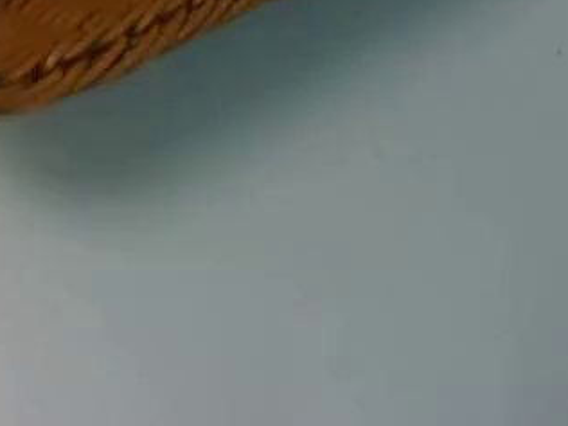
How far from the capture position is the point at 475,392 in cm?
45.6

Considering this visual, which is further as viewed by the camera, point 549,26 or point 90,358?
point 549,26

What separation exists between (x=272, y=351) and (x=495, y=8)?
8.15 inches

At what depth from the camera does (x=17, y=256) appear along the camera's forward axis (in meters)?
0.326

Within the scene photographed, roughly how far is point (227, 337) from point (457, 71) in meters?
0.172

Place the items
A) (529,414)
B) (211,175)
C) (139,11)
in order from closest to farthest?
1. (139,11)
2. (211,175)
3. (529,414)

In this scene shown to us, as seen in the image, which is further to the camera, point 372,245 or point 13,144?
point 372,245

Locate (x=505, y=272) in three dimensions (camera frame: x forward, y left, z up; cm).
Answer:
(47.8, -9.4, -2.5)

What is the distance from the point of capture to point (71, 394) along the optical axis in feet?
1.099

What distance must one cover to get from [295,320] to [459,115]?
13.2cm

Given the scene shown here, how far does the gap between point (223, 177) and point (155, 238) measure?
0.120 feet

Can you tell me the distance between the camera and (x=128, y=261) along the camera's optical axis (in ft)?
1.160

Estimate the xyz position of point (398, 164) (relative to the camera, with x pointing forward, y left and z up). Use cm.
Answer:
(44.2, -4.5, 1.9)

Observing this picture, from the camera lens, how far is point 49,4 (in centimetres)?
31.7

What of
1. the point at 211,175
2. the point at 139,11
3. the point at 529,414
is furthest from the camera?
the point at 529,414

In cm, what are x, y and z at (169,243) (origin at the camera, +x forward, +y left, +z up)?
(36.4, 3.8, -1.0)

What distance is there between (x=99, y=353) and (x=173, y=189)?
6.0 cm

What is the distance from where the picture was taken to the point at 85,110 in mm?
349

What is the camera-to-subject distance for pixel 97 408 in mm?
341

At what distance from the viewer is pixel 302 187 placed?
0.408 metres

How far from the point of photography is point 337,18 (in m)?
0.431

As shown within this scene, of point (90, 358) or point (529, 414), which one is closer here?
point (90, 358)
